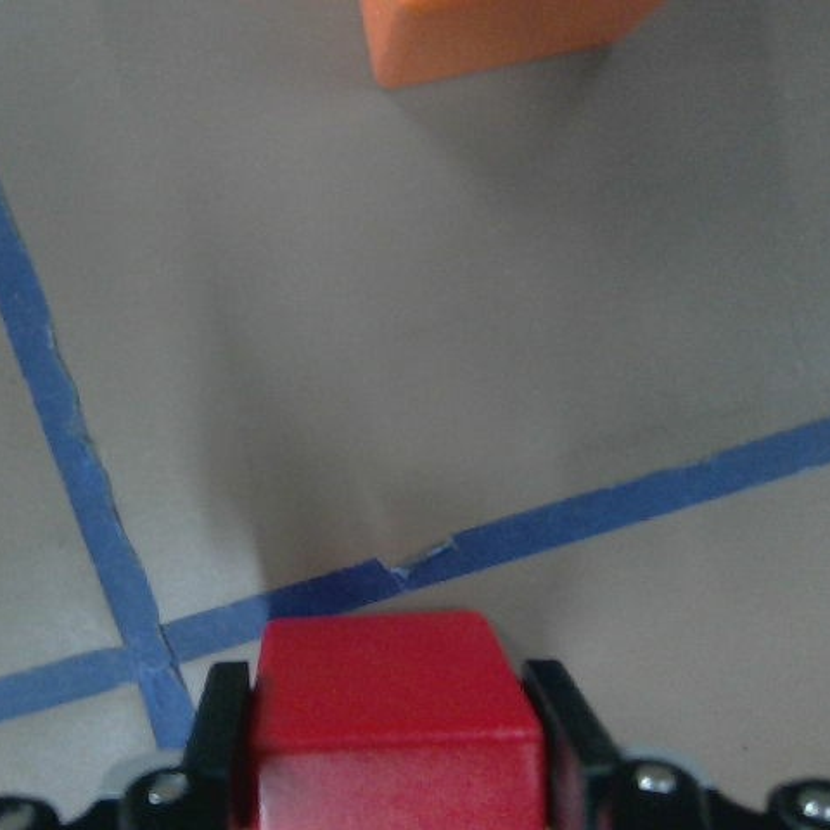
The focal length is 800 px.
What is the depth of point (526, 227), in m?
0.163
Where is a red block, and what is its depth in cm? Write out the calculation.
Position in the image: (396, 721)
Edge pixels: (253, 721), (536, 721)
Size in pixels = 536 − 253 = 283 px
True size ≈ 4.6 cm
Depth = focal length × true size ÷ size in pixels = 800 × 4.6 ÷ 283 = 13.0 cm
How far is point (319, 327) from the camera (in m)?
0.166
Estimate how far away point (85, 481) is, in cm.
17.1
